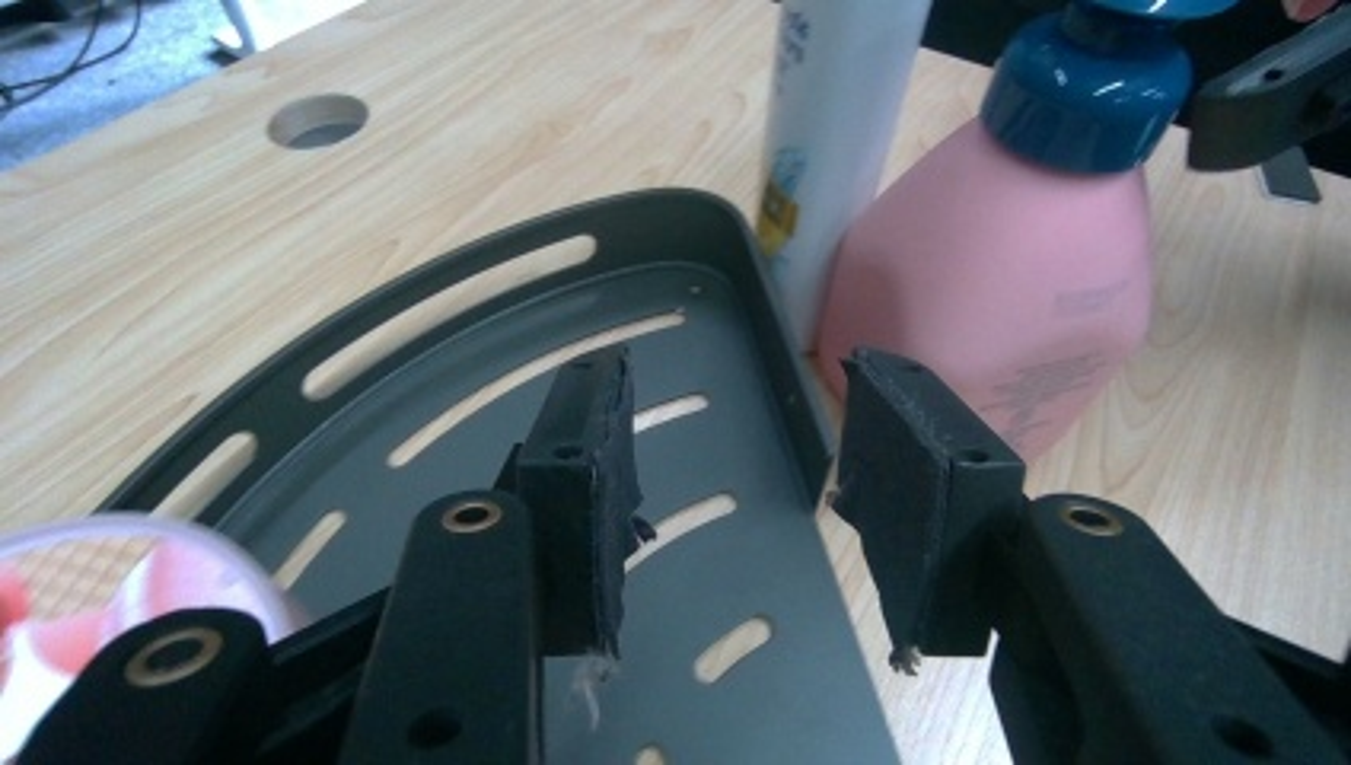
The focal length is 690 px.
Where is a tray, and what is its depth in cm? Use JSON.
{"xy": [374, 422], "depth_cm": 23.5}
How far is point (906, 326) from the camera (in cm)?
18.6
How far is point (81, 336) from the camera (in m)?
0.261
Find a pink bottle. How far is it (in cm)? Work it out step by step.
Position in the image: (992, 278)
Edge pixels: (896, 182), (1148, 236)
Span in pixels = √((1148 - 896)² + (236 - 182)²) = 258 px
Actual span ≈ 6.0 cm
Distance from the camera = focal length × actual span / span in pixels = 690 × 6.0 / 258 = 16.0 cm
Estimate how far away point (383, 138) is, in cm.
34.1
